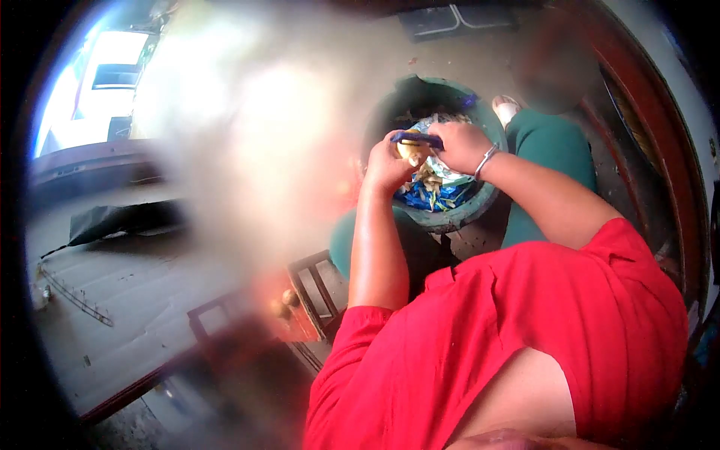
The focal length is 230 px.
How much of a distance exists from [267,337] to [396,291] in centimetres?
72.9

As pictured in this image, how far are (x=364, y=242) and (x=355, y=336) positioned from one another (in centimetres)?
13.4

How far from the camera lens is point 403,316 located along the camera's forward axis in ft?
0.746

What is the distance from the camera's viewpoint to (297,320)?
2.424 ft

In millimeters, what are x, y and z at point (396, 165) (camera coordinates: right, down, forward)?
(27, -99, 330)

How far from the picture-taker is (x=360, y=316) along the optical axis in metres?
0.290

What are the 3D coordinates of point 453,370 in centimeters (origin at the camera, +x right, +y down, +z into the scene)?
(6.1, 11.1, 15.5)

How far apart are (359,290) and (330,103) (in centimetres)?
78.1

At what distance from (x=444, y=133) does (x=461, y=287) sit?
0.747 ft

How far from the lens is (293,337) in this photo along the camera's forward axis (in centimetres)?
77.8

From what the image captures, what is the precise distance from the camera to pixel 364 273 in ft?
1.069

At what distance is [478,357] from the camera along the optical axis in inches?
6.13

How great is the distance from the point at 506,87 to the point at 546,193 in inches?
27.21

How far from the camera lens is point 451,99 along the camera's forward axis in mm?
473

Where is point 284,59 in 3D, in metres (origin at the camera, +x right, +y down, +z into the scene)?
(-0.447, -0.826, 0.808)

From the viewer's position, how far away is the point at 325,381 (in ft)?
0.703

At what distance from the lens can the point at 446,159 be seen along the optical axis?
330 mm
